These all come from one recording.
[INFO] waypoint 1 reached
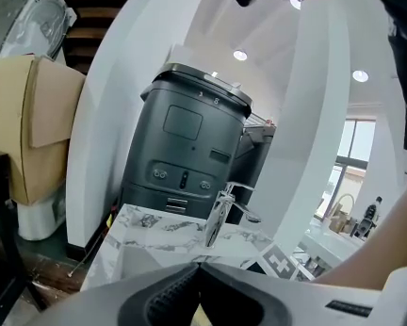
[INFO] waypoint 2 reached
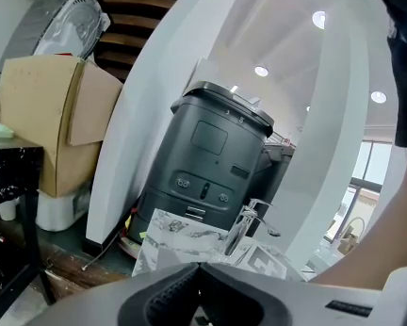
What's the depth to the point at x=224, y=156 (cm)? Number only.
71.4
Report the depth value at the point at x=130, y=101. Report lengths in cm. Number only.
54.6
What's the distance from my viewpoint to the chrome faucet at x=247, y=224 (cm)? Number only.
33.4
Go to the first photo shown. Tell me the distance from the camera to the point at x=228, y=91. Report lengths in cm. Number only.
63.2
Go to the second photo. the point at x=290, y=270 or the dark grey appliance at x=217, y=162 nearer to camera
point at x=290, y=270
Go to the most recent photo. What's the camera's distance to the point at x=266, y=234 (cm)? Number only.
61.9
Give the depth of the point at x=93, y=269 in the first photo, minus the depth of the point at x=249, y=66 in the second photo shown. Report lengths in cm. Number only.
-402.5
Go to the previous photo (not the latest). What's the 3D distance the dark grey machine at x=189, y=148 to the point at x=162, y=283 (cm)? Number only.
61.7
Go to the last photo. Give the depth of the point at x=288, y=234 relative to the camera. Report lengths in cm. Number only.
50.0
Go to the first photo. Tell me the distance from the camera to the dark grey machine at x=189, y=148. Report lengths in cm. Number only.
66.0
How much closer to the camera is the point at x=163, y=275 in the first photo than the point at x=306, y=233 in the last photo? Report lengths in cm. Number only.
40.2
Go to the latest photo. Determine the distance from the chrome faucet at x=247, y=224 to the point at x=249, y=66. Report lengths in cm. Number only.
515.7
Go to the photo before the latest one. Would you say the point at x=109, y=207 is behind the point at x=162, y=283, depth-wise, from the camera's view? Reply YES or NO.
YES.
